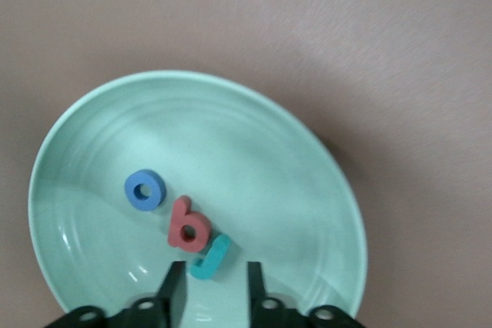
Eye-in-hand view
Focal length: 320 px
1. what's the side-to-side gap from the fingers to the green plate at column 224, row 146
right by 0.4 centimeters
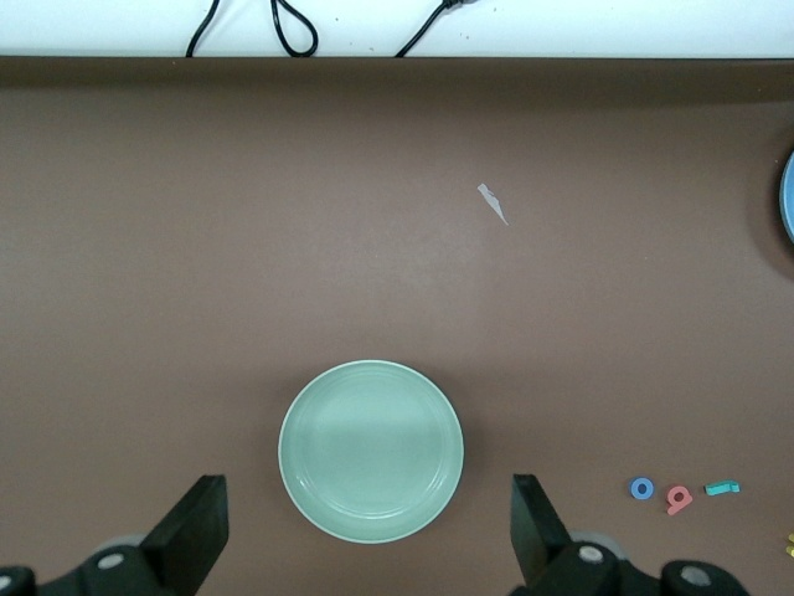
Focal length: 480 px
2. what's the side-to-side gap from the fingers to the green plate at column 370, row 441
left by 2.4 centimeters
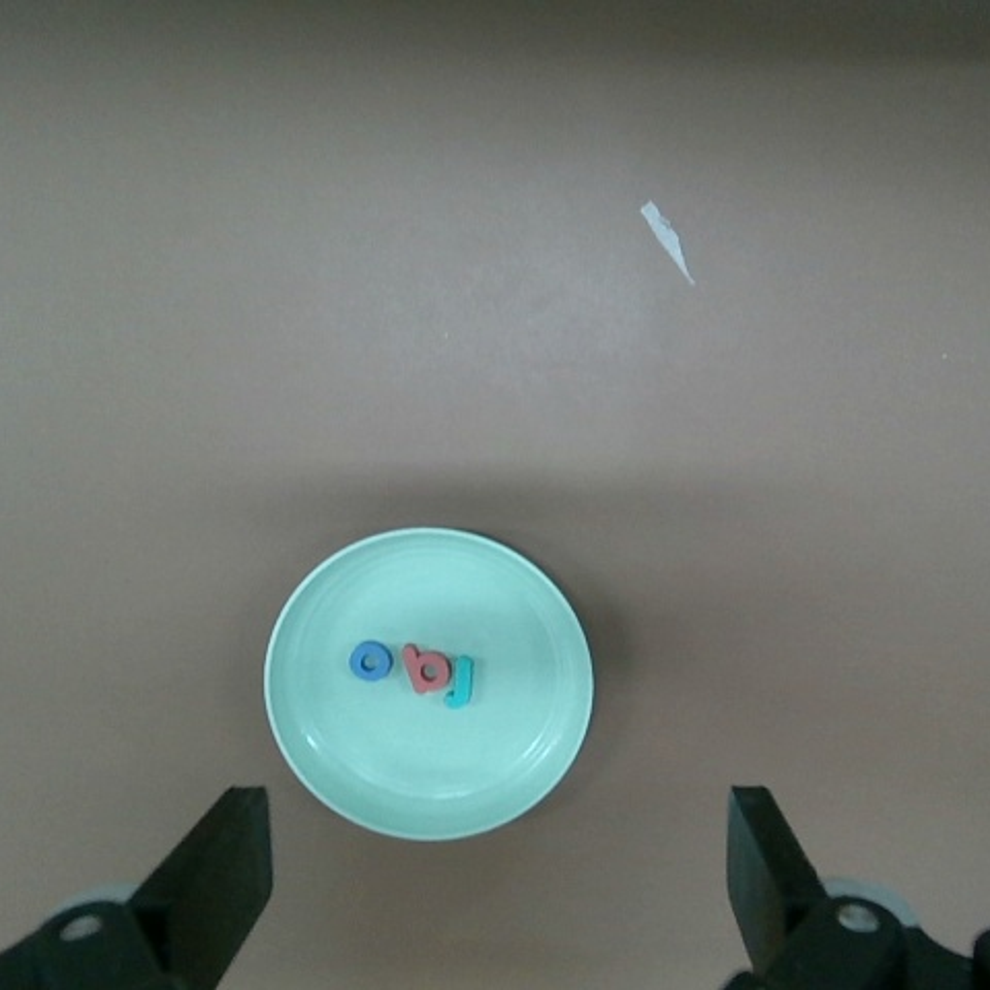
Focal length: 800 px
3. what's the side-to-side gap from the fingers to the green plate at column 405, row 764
left by 8.4 centimeters
